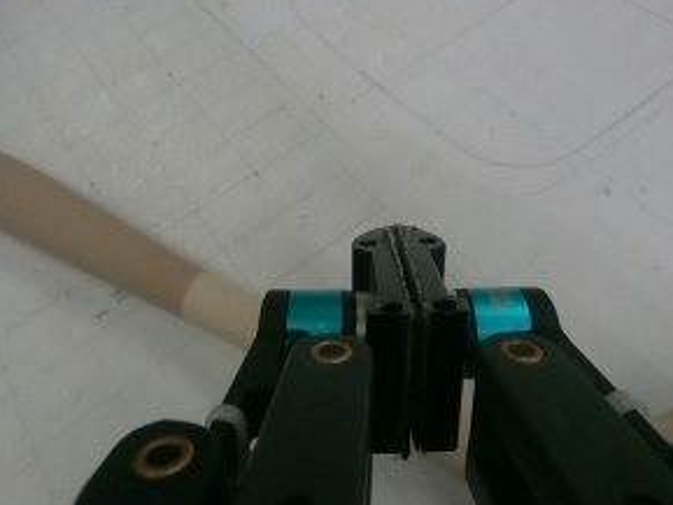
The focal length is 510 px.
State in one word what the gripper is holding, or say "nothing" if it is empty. Nothing
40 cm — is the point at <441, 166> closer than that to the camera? yep
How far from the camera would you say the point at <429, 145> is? ~16.9 cm
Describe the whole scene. A black robotic gripper with teal bands and brass-coloured rings is seen over a pale surface marked with faint lines. A long, rod-like object in tan and brown lies across the surface, passing behind the gripper.
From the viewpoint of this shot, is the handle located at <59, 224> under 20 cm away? yep
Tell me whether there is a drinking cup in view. No, there is no drinking cup in view.
